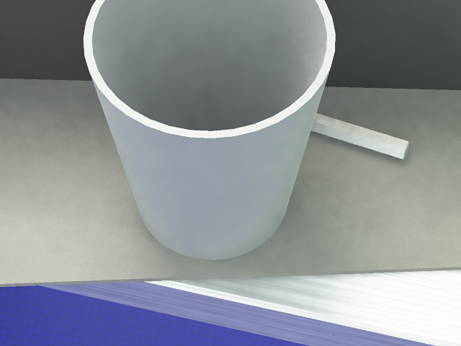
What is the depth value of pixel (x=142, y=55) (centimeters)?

54.6 cm.

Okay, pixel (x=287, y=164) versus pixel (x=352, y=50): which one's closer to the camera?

Pixel (x=287, y=164).

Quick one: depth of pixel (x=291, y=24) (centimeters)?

53.0 cm.

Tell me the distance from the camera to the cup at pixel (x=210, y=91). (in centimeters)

57.8 cm.

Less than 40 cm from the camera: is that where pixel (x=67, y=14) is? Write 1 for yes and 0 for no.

0

